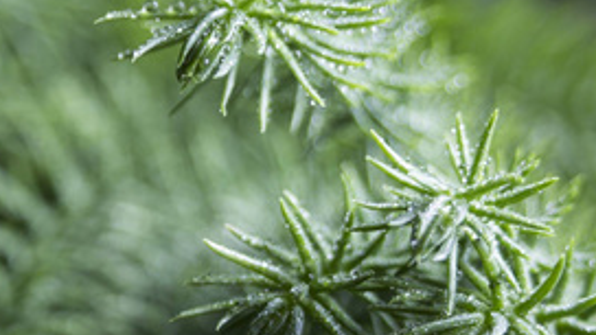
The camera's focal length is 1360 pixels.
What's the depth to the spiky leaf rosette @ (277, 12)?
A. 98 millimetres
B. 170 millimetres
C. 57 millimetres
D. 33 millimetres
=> B
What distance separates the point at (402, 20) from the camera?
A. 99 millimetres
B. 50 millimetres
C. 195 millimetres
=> C
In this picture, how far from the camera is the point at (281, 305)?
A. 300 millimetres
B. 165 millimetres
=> B
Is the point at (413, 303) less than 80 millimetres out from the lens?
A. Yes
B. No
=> B
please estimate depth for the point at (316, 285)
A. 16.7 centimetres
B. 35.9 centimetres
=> A
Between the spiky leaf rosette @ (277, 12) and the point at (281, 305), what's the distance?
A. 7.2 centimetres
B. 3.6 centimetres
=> B
